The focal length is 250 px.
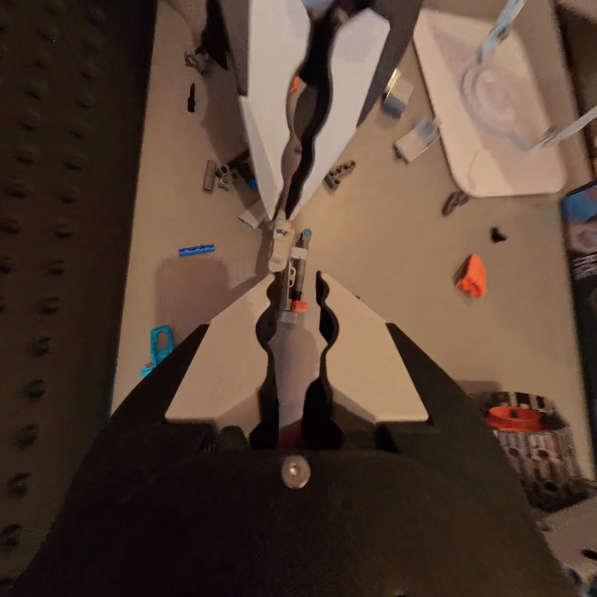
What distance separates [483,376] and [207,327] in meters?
0.247

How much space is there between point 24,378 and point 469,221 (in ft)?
1.166

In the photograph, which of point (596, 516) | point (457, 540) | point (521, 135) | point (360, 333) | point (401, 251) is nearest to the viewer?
point (457, 540)

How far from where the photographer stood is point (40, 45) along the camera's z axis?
0.513 feet

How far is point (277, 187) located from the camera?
144 mm

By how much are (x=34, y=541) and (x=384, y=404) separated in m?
0.178

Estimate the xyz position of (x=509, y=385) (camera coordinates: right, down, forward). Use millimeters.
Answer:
(194, 80, 230)

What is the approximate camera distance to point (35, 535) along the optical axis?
0.388ft

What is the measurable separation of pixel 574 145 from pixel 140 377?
1.756ft

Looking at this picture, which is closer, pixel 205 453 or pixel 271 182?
pixel 205 453

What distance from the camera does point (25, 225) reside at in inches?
5.47

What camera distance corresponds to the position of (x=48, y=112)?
0.151 m

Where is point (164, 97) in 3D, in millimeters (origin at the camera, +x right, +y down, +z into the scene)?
(-104, -155, 193)

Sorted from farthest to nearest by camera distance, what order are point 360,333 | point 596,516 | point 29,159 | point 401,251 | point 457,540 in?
point 401,251 → point 29,159 → point 596,516 → point 360,333 → point 457,540

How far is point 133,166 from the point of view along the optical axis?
0.570 ft

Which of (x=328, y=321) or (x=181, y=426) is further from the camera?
(x=328, y=321)

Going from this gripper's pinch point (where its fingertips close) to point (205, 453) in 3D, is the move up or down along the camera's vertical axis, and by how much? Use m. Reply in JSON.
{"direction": "down", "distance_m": 0.047}

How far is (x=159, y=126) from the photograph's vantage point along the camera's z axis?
0.620 feet

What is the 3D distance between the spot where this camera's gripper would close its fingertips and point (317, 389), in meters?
0.089

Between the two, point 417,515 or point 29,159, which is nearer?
point 417,515

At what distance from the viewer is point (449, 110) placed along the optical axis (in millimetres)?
266

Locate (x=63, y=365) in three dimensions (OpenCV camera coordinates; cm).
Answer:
(-12.5, 3.6, 13.3)

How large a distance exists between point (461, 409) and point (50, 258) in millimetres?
202

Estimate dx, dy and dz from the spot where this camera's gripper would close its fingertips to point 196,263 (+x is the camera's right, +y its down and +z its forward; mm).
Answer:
(-73, -10, 27)

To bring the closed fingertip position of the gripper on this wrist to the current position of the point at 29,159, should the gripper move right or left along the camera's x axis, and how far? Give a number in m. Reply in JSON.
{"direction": "left", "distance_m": 0.156}

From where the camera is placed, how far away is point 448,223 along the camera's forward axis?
244mm

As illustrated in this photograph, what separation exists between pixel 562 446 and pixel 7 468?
0.281 m
